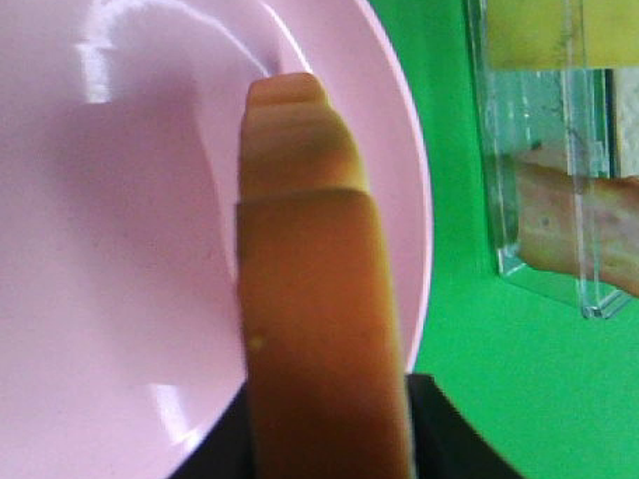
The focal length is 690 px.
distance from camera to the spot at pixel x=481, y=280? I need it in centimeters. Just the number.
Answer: 30.3
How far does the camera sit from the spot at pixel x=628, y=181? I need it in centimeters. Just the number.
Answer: 23.6
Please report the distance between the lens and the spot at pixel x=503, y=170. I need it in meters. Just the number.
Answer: 0.285
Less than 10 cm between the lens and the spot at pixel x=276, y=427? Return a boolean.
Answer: True
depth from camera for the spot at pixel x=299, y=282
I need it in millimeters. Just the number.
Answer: 78
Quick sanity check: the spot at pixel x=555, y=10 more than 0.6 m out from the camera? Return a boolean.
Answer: False
